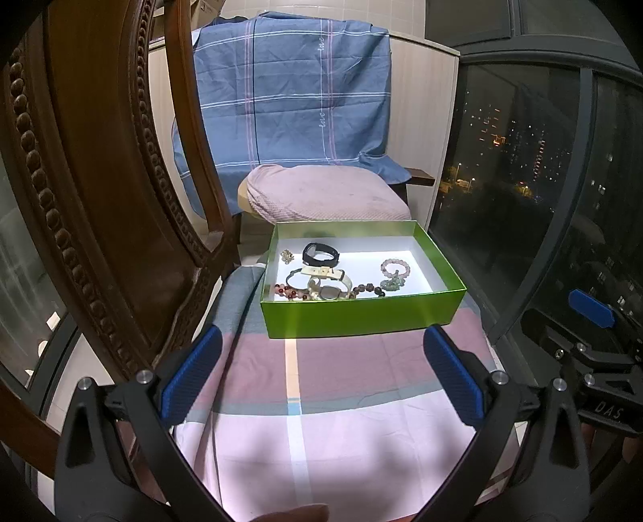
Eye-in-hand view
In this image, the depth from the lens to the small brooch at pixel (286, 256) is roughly 46 cm.
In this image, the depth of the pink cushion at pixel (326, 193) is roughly 55 cm.
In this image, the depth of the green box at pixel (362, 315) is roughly 30 cm.
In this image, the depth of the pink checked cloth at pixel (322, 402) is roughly 24 cm.
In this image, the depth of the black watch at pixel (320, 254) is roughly 47 cm.
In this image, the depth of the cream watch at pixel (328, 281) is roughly 42 cm.
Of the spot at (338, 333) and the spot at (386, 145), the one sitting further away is the spot at (386, 145).
